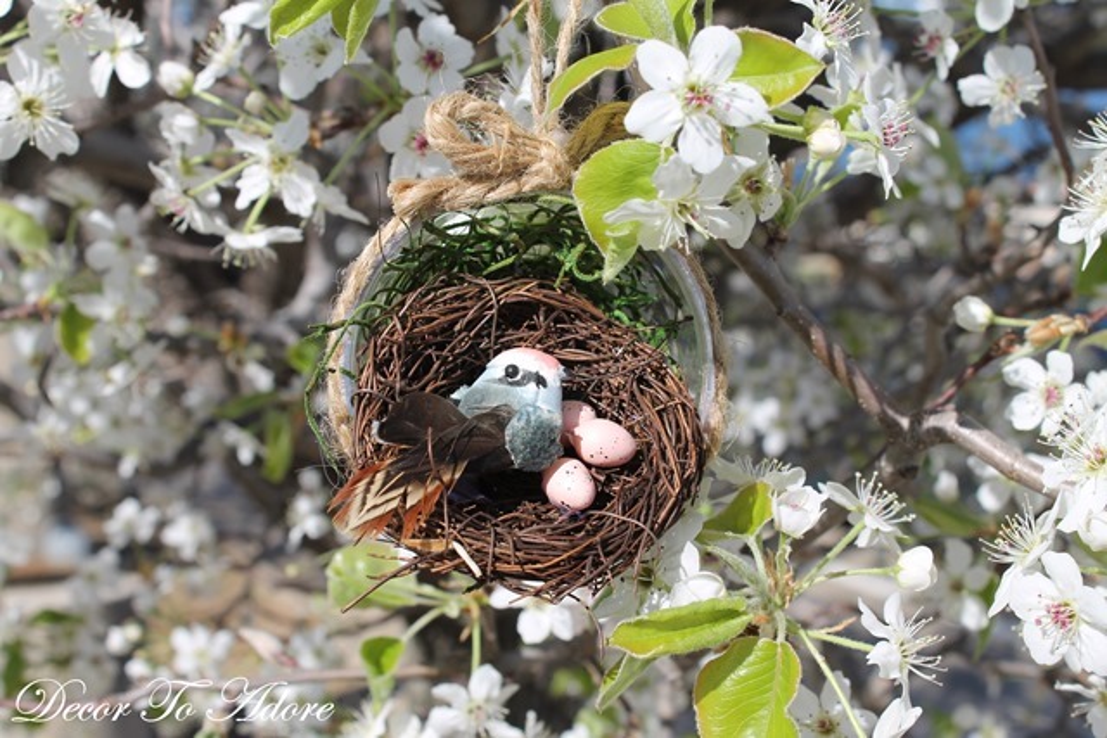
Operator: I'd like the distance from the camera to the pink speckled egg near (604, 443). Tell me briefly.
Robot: It's about 0.345 metres away.
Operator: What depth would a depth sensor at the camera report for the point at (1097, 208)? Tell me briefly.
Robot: Looks like 0.344 metres.
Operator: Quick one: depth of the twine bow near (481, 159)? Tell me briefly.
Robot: Roughly 0.324 metres.
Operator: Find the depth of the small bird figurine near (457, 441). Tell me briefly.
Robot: I'd estimate 0.334 metres.
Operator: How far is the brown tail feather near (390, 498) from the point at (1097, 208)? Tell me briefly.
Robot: Approximately 0.155 metres.
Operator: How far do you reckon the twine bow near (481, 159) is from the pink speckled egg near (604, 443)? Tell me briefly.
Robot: approx 0.064 metres
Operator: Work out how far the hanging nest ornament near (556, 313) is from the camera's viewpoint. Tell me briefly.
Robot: 0.359 metres from the camera.
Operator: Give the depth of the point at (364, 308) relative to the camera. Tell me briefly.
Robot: 0.336 metres, roughly.
